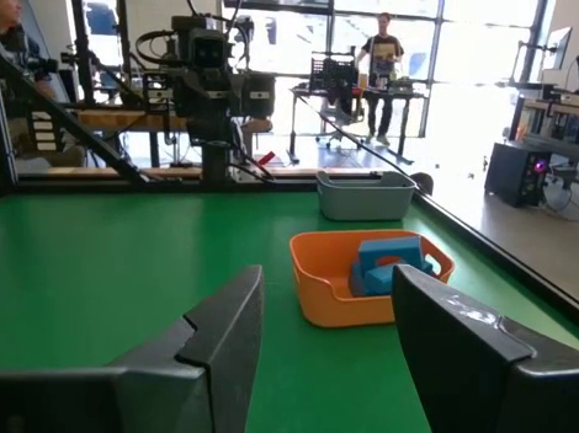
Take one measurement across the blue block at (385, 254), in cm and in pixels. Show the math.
Physical span: about 5.9 cm
Endpoints: (359, 258), (420, 251)
Apparent span = sqrt((420 - 359)^2 + (258 - 251)^2) = 61 px
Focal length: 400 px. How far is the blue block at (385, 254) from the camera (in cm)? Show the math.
Depth = focal length * physical span / apparent span = 400 * 5.9 / 61 = 38.7 cm
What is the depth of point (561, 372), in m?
0.06
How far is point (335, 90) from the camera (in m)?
3.71
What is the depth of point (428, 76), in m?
4.41
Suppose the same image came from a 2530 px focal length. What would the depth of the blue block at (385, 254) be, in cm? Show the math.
Depth = focal length * physical span / apparent span = 2530 * 5.9 / 61 = 244.7 cm
